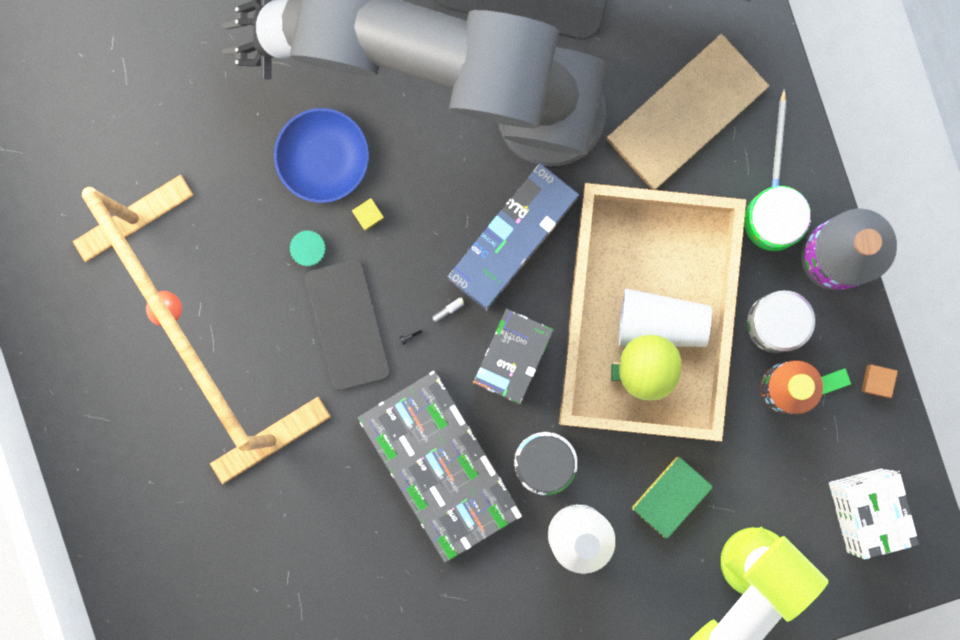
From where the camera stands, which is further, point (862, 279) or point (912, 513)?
point (912, 513)

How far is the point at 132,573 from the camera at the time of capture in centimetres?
364.1

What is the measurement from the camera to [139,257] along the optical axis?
11.988 feet

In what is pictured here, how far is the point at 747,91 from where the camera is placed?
11.904 feet

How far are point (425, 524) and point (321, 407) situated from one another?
0.648 ft

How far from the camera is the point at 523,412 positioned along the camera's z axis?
364.7cm

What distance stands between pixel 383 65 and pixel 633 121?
42.9cm

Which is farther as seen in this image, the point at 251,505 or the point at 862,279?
the point at 251,505

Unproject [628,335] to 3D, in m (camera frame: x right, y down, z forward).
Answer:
(0.184, 0.019, 3.583)

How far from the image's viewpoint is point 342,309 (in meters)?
3.643

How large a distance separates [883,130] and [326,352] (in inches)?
44.08

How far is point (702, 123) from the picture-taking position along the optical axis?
11.900ft

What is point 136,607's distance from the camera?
11.943ft

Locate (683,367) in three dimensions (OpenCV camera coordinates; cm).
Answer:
(25.7, 6.0, 364.6)

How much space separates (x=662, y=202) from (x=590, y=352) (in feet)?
0.695

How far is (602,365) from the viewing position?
3.646 metres

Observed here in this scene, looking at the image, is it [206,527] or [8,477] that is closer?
[8,477]
